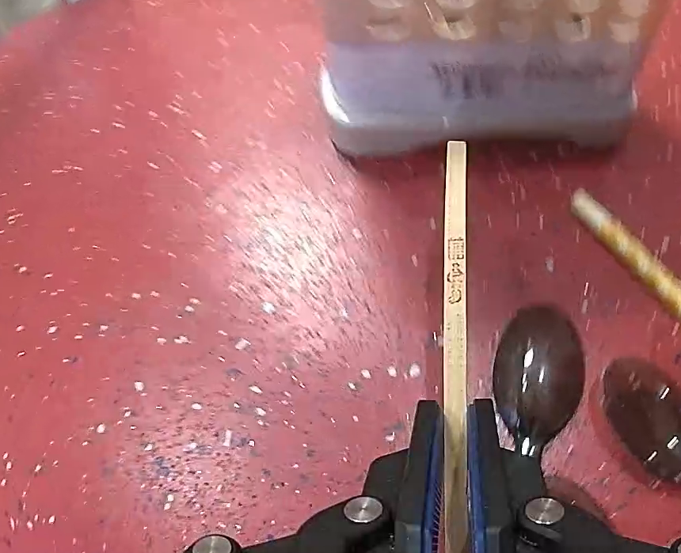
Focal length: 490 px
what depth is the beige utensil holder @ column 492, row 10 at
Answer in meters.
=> Maybe 0.150 m.
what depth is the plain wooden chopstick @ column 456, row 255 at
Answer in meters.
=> Maybe 0.139 m.
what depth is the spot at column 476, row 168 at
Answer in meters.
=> Maybe 0.208 m.
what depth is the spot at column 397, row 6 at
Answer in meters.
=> Maybe 0.154 m.
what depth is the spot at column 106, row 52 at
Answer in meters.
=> Maybe 0.337 m.
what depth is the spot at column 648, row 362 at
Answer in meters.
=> Maybe 0.148 m.
